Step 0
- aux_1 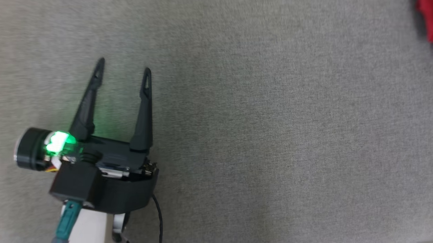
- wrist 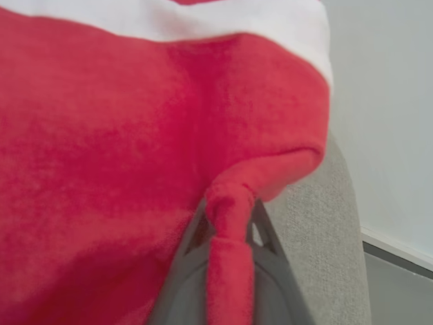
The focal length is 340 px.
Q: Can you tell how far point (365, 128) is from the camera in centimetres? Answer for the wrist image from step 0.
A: about 42.0 centimetres
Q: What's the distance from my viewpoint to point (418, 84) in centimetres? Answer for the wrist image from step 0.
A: about 36.7 centimetres
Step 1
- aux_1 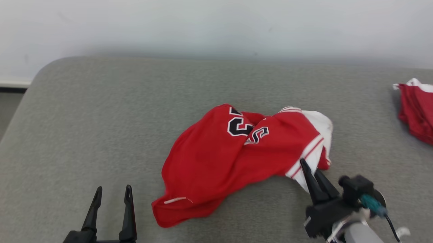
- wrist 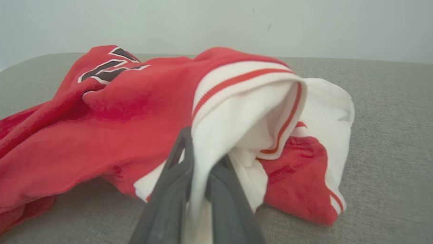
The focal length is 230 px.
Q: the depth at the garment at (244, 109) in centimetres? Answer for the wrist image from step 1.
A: about 9.5 centimetres
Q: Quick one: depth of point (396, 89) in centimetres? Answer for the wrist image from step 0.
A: about 37.7 centimetres
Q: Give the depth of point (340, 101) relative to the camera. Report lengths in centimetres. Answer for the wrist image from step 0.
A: about 40.0 centimetres
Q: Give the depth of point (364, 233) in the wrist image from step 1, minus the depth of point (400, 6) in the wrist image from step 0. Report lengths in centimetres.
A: -18.1 centimetres
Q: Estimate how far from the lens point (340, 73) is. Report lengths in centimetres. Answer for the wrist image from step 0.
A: about 37.5 centimetres
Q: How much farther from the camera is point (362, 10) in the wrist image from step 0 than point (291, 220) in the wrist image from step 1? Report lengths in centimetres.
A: 18.0 centimetres
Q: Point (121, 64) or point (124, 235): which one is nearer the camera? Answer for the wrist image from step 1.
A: point (124, 235)
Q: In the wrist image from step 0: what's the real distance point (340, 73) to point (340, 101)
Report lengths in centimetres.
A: about 3.7 centimetres
